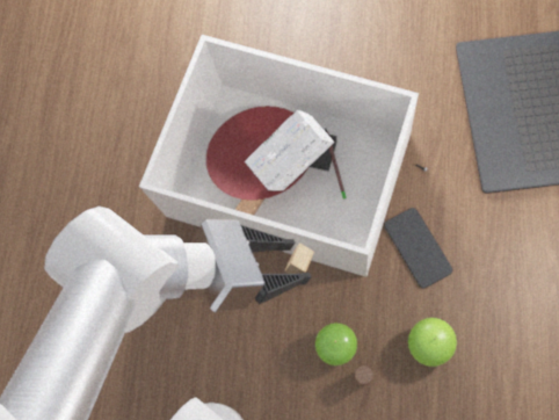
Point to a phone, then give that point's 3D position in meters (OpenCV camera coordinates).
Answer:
(418,247), at (0.258, 0.070, 1.244)

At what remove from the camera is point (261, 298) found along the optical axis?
81.8 centimetres

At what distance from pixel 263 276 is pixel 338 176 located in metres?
0.49

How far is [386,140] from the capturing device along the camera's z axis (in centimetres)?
132.1

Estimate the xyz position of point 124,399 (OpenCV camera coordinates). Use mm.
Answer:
(-275, 338, 1226)

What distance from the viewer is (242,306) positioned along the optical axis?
0.82 meters

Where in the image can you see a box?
(289, 151)

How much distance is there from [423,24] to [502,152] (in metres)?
0.32

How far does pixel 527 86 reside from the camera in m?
1.31

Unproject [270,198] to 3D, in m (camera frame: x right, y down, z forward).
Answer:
(-0.016, -0.021, 1.310)

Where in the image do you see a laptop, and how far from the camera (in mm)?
[556,99], 1301 mm

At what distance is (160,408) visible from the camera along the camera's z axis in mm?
1214

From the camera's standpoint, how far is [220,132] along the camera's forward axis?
1343mm

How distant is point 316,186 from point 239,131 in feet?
0.62

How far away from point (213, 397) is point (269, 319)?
16.8 centimetres

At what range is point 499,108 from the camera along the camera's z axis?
4.292ft

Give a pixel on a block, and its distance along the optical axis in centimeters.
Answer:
(299, 260), 87.8 centimeters

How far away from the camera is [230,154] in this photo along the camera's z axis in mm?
1334
